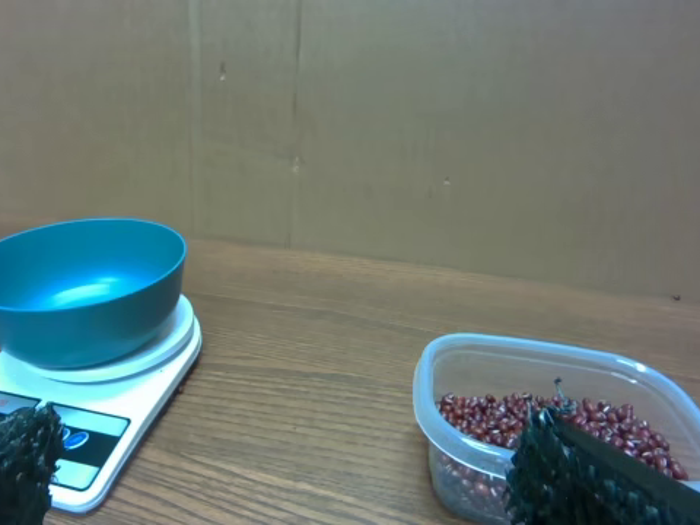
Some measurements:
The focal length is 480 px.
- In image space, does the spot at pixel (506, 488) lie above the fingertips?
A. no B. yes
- A. no
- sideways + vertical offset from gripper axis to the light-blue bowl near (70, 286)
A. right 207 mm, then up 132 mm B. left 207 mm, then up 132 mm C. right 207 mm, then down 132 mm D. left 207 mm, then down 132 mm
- D. left 207 mm, then down 132 mm
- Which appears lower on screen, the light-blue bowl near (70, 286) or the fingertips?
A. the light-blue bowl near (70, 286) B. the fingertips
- B. the fingertips
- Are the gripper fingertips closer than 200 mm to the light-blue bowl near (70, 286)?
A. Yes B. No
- B. No
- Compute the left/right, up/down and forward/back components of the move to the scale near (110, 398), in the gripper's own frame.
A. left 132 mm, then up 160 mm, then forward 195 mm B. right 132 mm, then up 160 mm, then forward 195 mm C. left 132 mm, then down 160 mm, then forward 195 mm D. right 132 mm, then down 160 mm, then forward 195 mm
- C. left 132 mm, then down 160 mm, then forward 195 mm
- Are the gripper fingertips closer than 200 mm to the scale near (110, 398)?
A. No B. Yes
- A. No
